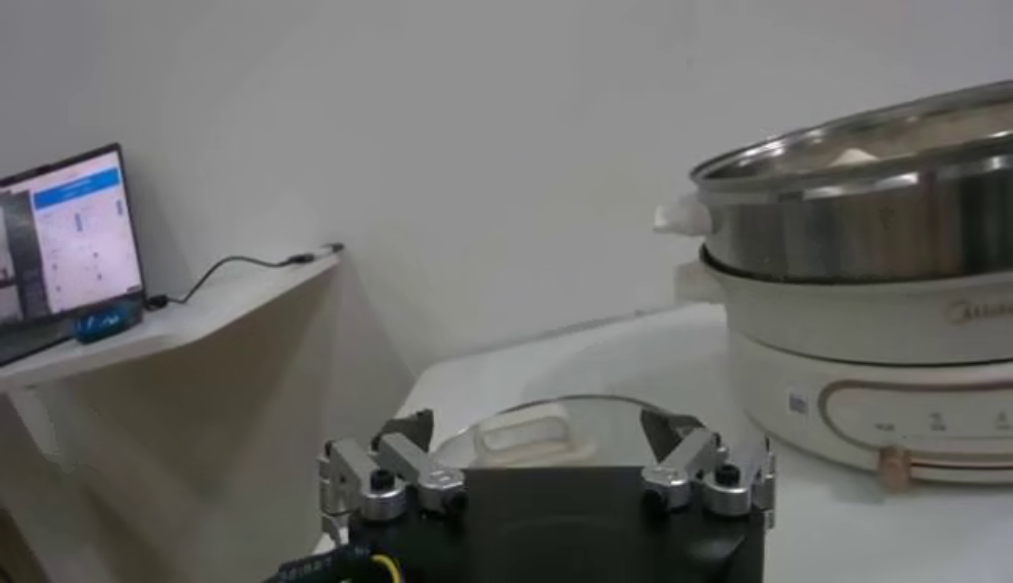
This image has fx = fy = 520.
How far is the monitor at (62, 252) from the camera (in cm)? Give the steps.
Actual size ~ 23.1 cm
Endpoints: (48, 165), (72, 310)
Apparent size = sqrt((72 - 48)**2 + (310 - 165)**2) = 147 px
Depth = focal length * actual size / apparent size = 520 * 23.1 / 147 = 81.7 cm
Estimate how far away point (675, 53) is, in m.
0.674
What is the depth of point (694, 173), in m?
0.456
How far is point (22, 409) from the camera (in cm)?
95.4
